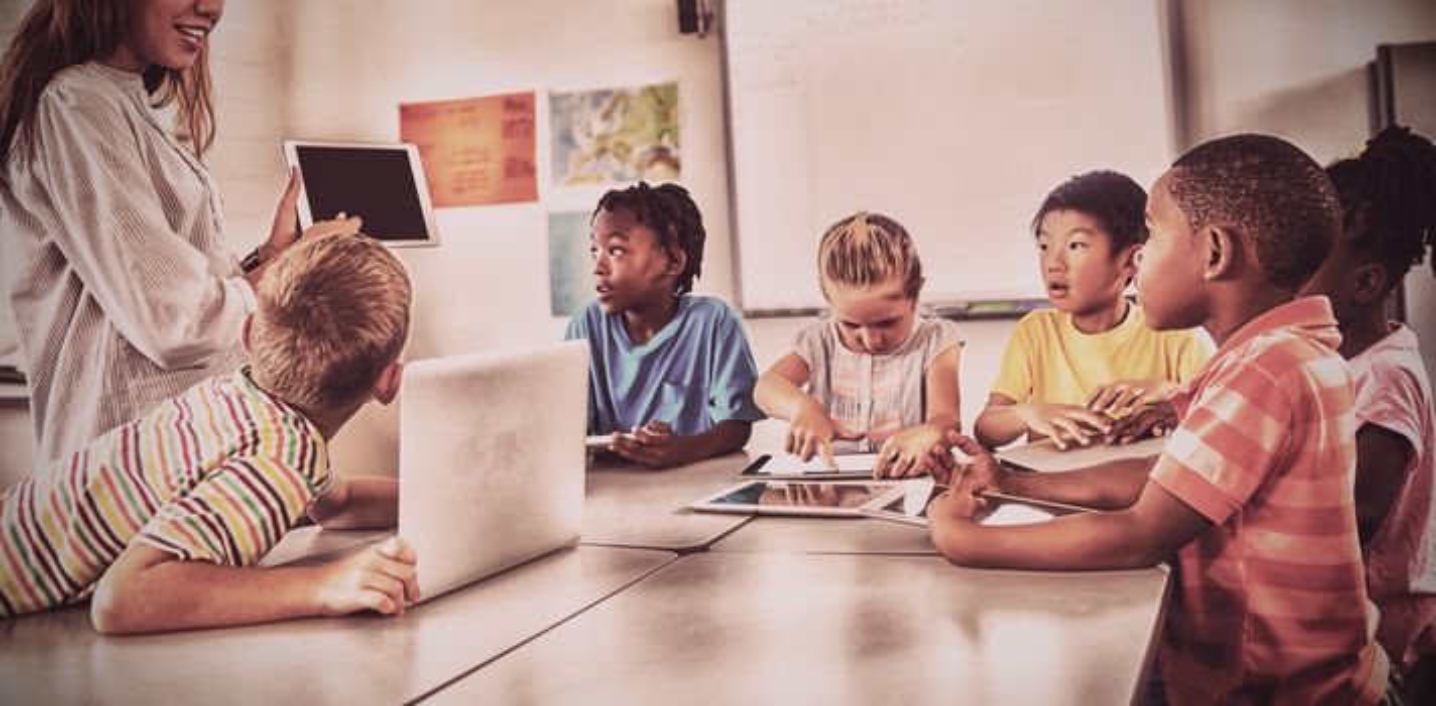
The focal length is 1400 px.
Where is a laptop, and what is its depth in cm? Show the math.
Pixel: (489, 462)
Edge pixels: (420, 596), (565, 341)
Apparent size = sqrt((565 - 420)**2 + (596 - 341)**2) = 293 px
Real size ~ 33.0 cm
Distance = focal length * real size / apparent size = 1400 * 33.0 / 293 = 157.7 cm
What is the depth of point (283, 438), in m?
1.508
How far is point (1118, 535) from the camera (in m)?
1.513
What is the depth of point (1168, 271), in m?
1.718
